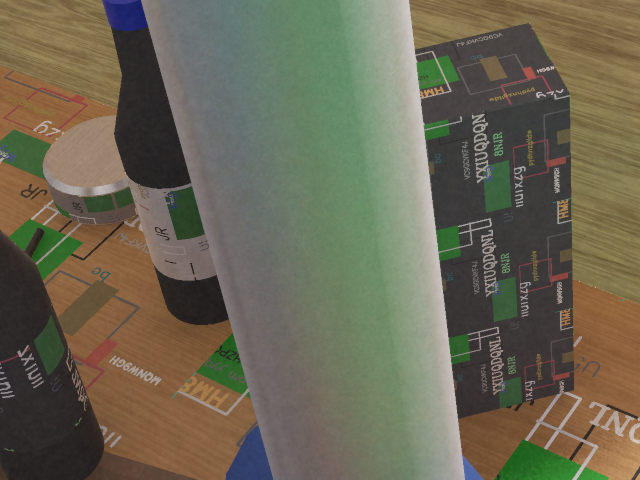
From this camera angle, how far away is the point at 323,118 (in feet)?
1.302

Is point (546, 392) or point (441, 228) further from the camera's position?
point (546, 392)

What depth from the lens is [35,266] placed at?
70.9cm

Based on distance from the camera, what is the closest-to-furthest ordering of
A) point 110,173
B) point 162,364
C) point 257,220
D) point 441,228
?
point 257,220
point 441,228
point 162,364
point 110,173

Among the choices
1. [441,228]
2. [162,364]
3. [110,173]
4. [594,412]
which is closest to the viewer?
[441,228]

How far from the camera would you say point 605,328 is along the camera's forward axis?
815mm

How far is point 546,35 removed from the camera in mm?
934

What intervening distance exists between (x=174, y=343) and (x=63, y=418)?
0.401 ft

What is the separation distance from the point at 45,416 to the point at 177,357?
0.125 metres

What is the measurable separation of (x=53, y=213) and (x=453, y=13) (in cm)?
31.6

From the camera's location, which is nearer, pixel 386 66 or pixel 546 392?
pixel 386 66

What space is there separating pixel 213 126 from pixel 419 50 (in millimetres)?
290

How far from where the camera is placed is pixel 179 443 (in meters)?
0.796

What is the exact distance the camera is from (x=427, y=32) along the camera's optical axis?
3.287 ft

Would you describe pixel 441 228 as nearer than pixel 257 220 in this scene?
No

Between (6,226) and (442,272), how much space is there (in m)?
0.383

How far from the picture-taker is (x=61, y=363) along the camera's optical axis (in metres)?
0.733

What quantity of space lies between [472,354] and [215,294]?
7.10 inches

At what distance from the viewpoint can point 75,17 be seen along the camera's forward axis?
1268 mm

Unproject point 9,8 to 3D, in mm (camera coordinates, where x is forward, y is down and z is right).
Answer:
(1327, -224, -300)

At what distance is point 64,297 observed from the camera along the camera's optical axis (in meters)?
0.898

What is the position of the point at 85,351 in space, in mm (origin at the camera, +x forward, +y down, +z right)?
(860, 70, -147)

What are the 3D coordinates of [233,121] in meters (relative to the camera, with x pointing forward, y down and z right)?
(0.398, -0.034, -0.025)
